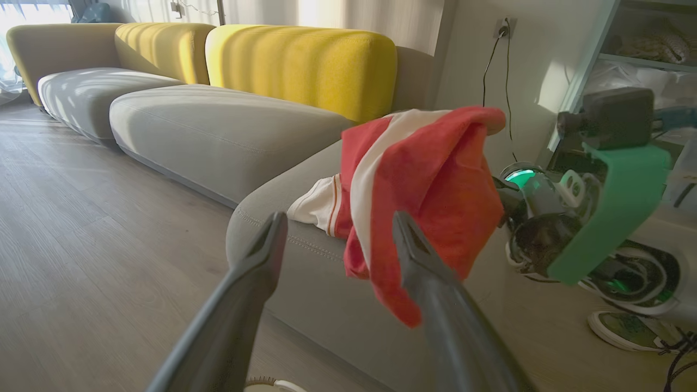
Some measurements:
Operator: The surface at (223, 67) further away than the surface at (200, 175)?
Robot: yes
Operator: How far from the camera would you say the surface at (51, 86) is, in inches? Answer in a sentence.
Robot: As far as I can tell, the surface at (51, 86) is 64.6 inches from the camera.
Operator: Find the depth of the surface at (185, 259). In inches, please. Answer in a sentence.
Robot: As far as I can tell, the surface at (185, 259) is 33.9 inches from the camera.
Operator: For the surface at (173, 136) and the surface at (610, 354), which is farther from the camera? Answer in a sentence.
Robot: Of the pair the surface at (173, 136) and the surface at (610, 354), the one farther out is the surface at (173, 136).
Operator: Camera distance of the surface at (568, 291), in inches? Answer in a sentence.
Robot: From the viewpoint of this photo, the surface at (568, 291) is 32.8 inches away.
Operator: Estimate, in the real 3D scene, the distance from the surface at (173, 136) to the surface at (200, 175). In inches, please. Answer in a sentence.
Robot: The straight-line distance between the surface at (173, 136) and the surface at (200, 175) is 7.5 inches.
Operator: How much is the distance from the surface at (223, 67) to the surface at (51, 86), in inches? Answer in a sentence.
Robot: The straight-line distance between the surface at (223, 67) and the surface at (51, 86) is 48.3 inches.
